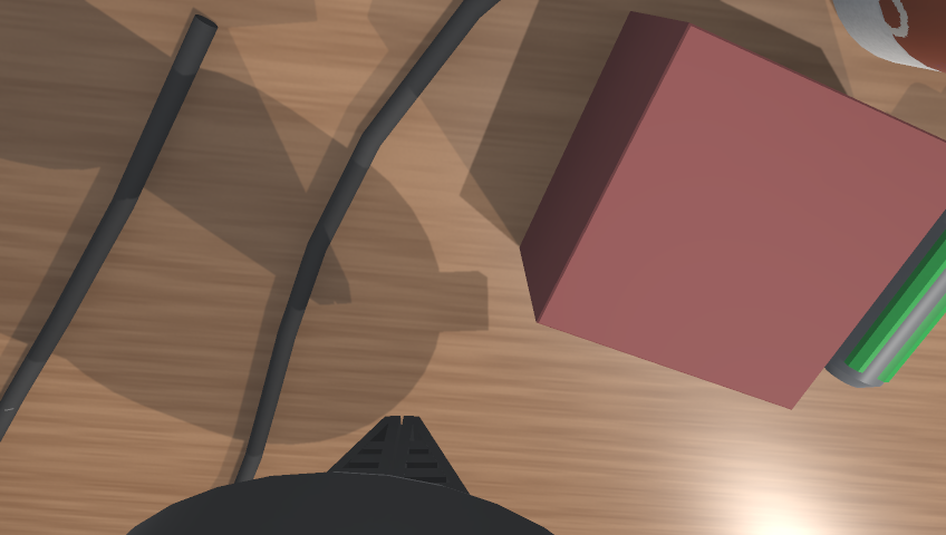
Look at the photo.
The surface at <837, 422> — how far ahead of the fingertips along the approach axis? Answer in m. 0.021 m.
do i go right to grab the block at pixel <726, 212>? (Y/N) Y.
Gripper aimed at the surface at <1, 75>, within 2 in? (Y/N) N.
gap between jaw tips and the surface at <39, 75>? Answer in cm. 10.5 cm.
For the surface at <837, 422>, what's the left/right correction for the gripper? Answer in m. Right by 0.115 m.
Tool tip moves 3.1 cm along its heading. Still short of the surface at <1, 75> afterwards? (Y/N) N.
